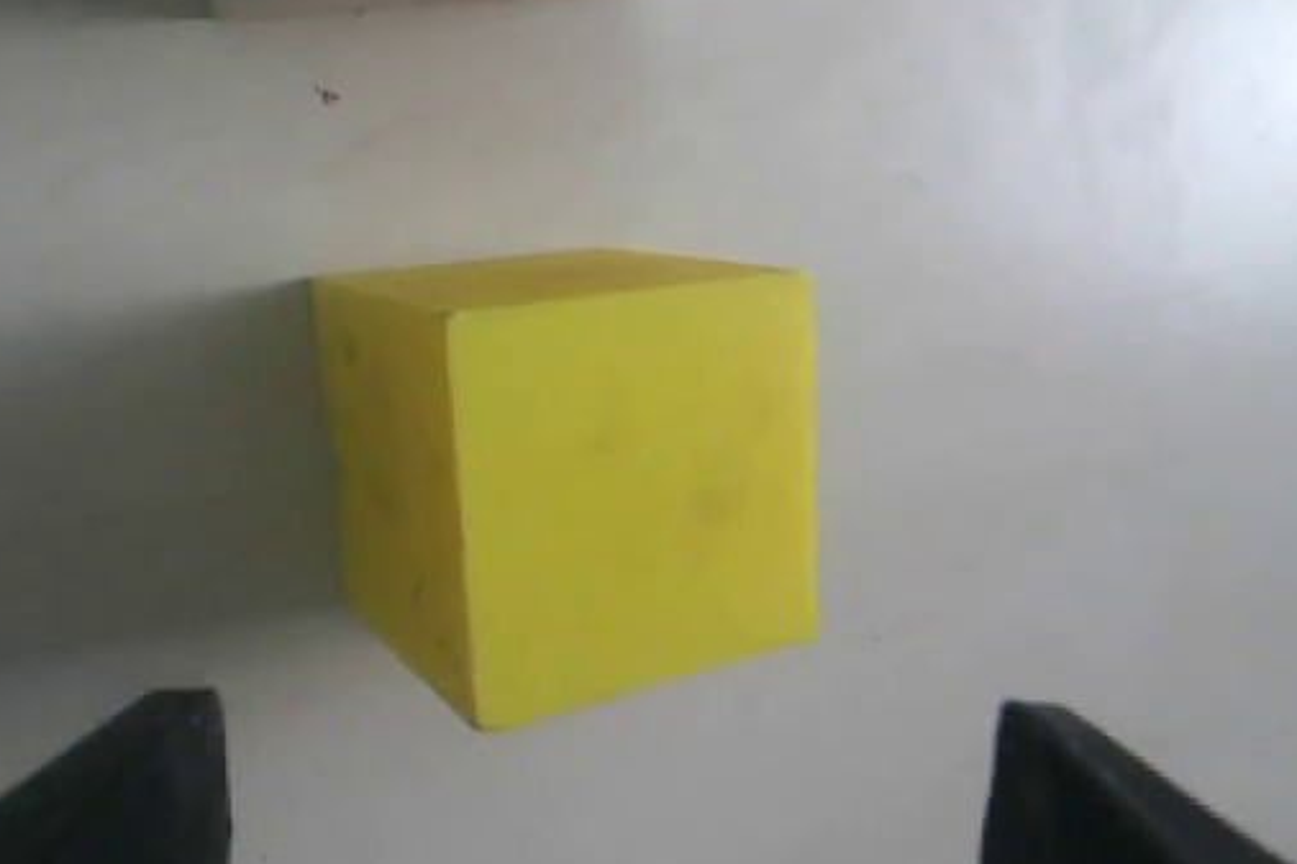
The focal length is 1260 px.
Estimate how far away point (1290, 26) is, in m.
0.326
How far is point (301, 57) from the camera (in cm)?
20.7
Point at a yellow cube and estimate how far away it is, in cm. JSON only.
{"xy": [572, 432], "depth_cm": 17.4}
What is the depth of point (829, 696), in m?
0.292
